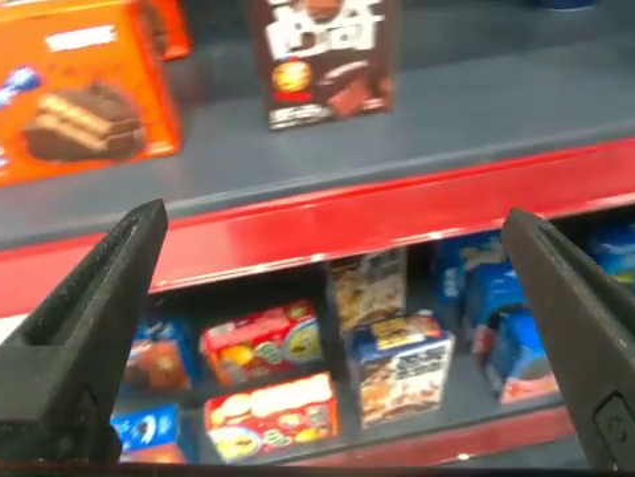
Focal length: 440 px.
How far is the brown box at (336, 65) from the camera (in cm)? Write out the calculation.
Actual size ≈ 9.1 cm
Endpoints: (259, 65), (394, 65)
Apparent size = 394 − 259 = 135 px
Depth = focal length × actual size / apparent size = 440 × 9.1 / 135 = 29.7 cm
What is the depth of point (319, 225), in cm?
26.1
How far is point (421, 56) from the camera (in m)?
0.386
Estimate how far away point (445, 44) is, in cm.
40.0
